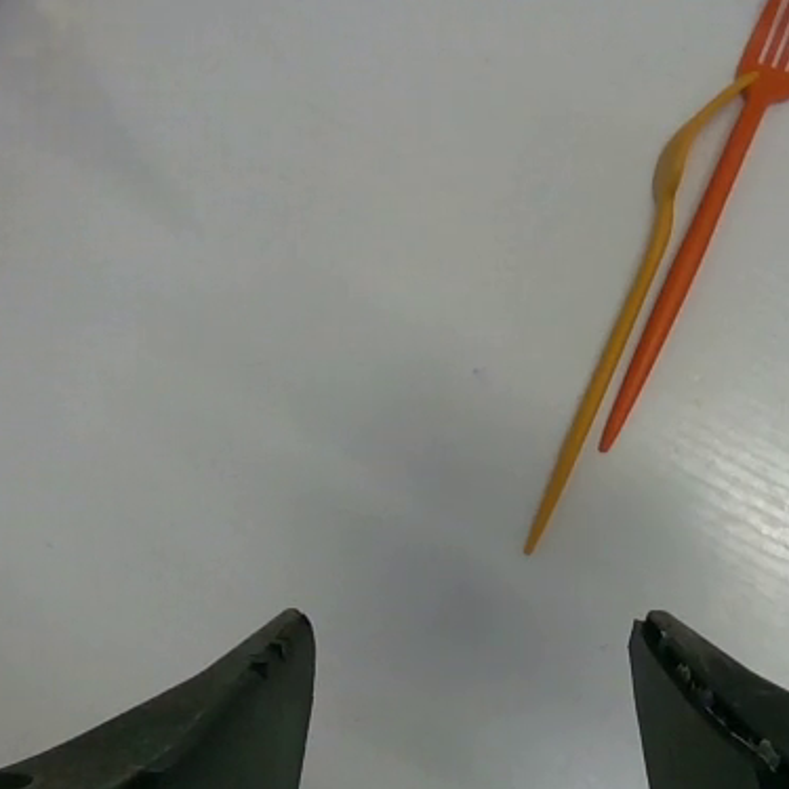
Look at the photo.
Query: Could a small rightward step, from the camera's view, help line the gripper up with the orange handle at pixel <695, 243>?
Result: yes
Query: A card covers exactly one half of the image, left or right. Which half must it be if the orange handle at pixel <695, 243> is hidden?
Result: right
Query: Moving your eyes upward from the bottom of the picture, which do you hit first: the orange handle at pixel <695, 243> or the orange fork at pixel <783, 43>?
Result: the orange handle
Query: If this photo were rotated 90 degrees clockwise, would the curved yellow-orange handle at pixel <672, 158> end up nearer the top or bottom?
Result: bottom
